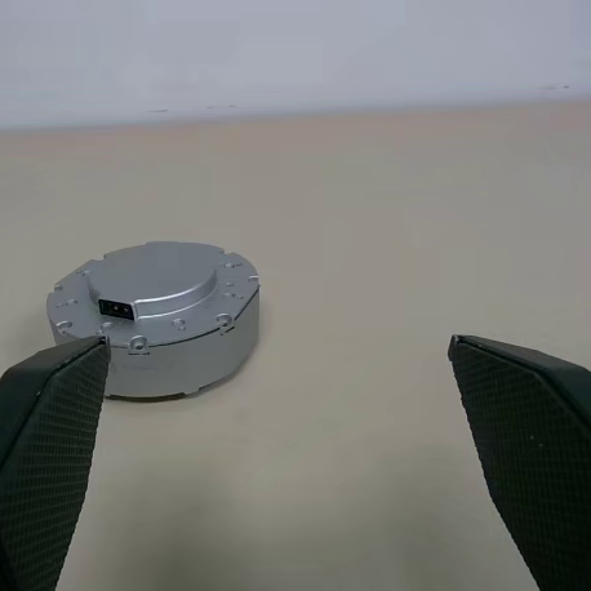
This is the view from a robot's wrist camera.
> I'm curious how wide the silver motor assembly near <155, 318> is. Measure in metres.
0.086
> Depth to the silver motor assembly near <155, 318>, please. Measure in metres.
0.200
